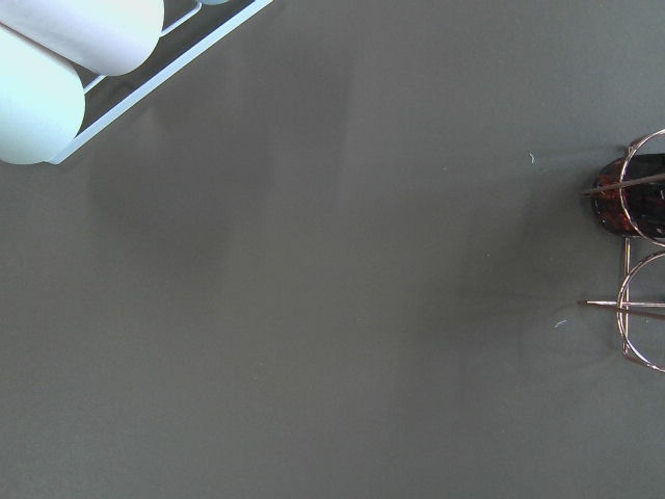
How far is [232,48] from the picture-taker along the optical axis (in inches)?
15.31

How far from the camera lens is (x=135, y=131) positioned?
1.263ft

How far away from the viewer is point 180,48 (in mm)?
384

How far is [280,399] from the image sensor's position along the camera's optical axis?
38.8 centimetres

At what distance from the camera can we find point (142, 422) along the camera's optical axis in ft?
1.258

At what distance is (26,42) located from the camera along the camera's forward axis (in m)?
0.262

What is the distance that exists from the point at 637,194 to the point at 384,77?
209 millimetres

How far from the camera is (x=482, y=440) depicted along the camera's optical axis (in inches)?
15.54

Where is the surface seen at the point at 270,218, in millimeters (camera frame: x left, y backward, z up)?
(50, -389, 27)

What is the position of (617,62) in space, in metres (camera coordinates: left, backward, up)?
(-0.238, -0.402, 0.158)

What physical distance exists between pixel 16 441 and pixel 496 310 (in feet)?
1.304

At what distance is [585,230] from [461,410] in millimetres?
180

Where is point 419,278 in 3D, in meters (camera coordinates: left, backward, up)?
(-0.070, -0.394, -0.021)

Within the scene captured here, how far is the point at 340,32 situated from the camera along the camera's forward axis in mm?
392

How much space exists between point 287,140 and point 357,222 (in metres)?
0.087

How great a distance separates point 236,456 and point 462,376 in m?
0.194

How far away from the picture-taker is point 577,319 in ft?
1.308

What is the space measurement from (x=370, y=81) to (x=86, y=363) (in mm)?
320
